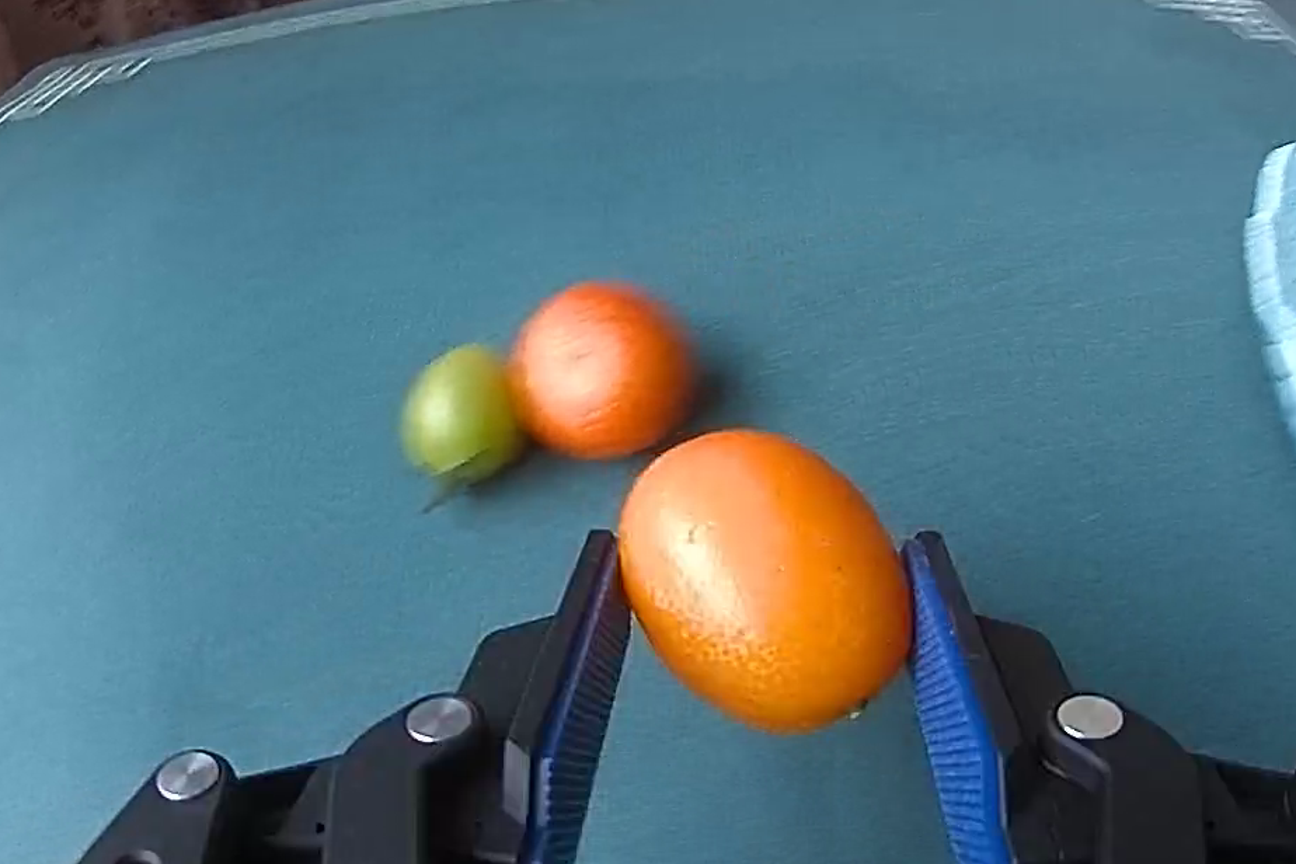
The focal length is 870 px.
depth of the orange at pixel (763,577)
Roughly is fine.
10 centimeters

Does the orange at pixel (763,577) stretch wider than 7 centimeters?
nope

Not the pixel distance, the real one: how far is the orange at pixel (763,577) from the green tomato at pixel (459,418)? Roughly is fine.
10 centimeters

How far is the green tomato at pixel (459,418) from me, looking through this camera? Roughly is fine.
18 centimeters

